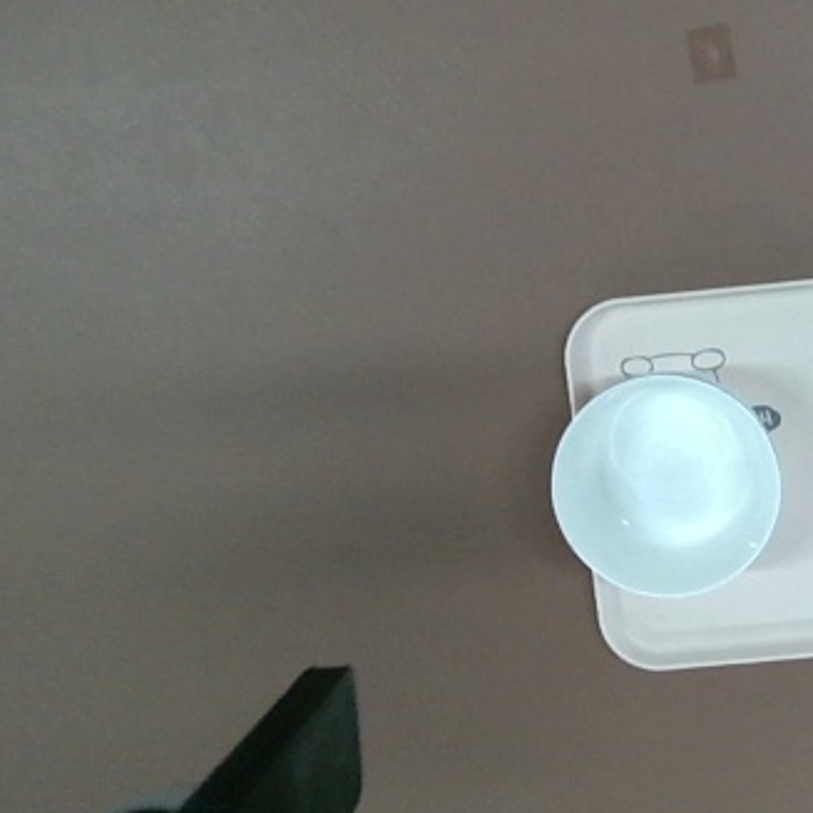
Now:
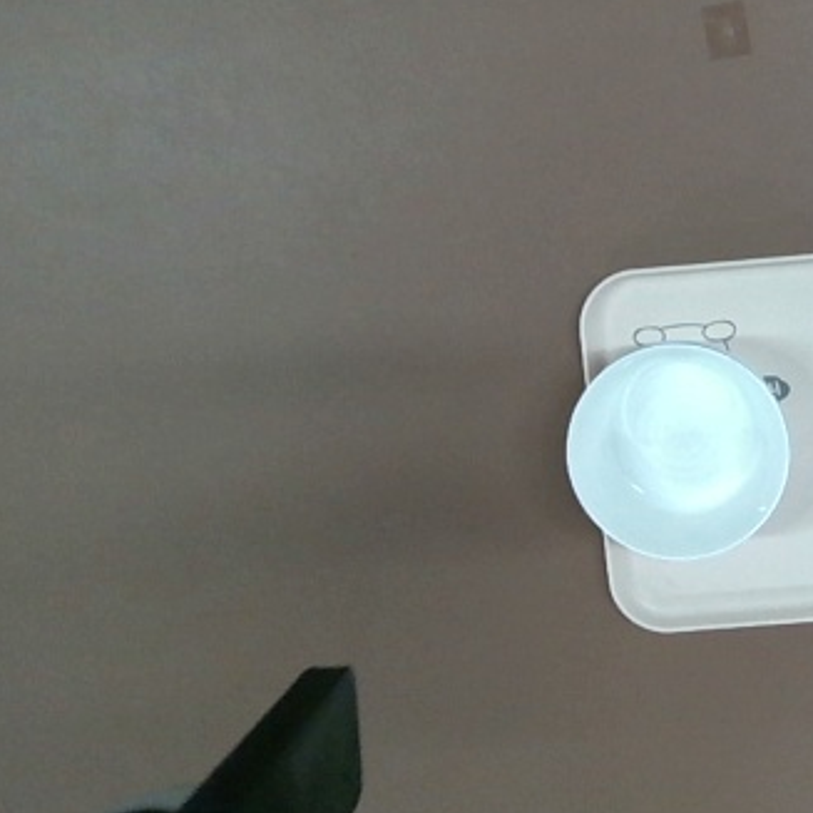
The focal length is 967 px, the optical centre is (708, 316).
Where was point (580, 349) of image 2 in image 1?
[566, 379]
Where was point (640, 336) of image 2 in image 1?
[627, 367]
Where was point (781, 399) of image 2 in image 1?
[772, 429]
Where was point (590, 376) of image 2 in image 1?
[576, 408]
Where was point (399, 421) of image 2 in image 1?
[381, 456]
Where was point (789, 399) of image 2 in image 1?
[780, 429]
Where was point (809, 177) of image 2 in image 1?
[797, 202]
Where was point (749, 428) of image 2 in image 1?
[739, 460]
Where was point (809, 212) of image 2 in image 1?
[798, 237]
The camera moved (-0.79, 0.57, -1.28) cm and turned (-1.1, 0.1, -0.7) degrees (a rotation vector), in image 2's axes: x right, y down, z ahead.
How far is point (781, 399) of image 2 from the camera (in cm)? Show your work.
Match in image 1: (772, 429)
Lens distortion: small
Without the rotation = (772, 429) rotated by (1.1, -0.1, 0.7) degrees = (769, 411)
Disparity in x = 769 − 781 = -12 px
Pixels from centre = 769 − 708 = 61 px
Depth = (focal length × move right − pixels from centre × move ahead) / disparity = (967 × (-0.79) − 61 × (-1.28)) / (-12) = (-763.93 − (-78.08)) / (-12) = -685.85 / (-12) = 57.2 cm
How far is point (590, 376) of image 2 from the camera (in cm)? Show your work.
Match in image 1: (576, 408)
Lens distortion: small
Without the rotation = (576, 408) rotated by (1.1, -0.1, 0.7) degrees = (573, 388)
Disparity in x = 573 − 590 = -17 px
Pixels from centre = 573 − 708 = -135 px
Depth = (focal length × move right − pixels from centre × move ahead) / disparity = (967 × (-0.79) − (-135) × (-1.28)) / (-17) = (-763.93 − 172.8) / (-17) = -936.73 / (-17) = 55.1 cm
